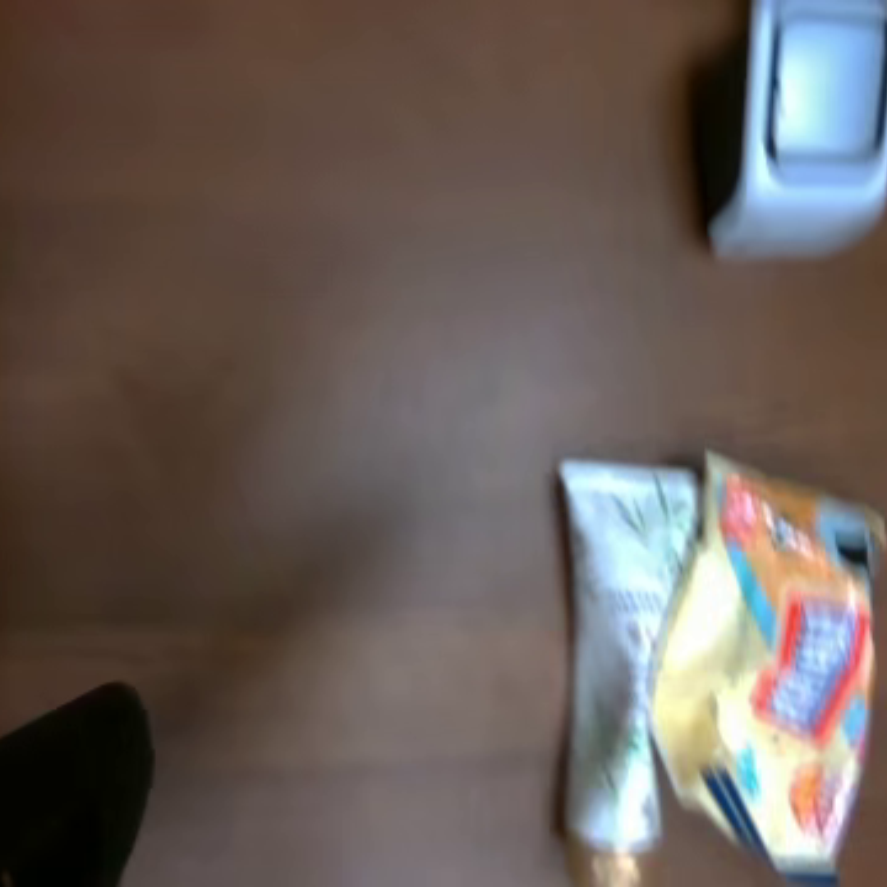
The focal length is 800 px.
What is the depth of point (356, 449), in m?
0.410
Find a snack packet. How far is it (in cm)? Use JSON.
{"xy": [765, 644], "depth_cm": 42.6}
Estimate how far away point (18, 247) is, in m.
0.371
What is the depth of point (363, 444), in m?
0.411
